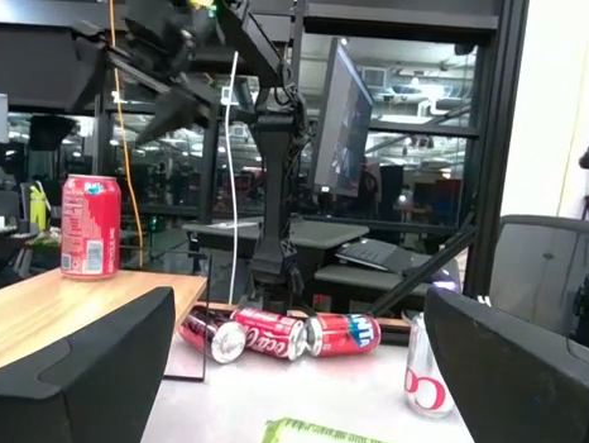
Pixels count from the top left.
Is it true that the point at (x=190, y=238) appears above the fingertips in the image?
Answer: yes
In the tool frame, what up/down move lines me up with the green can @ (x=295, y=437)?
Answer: 230 mm down
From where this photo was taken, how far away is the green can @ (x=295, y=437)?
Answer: about 350 mm
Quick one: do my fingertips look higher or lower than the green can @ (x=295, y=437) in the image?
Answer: higher
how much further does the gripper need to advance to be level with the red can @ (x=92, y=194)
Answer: about 368 mm
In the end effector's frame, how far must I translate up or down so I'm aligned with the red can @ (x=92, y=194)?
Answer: 66 mm down
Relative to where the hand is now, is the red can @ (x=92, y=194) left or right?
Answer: left
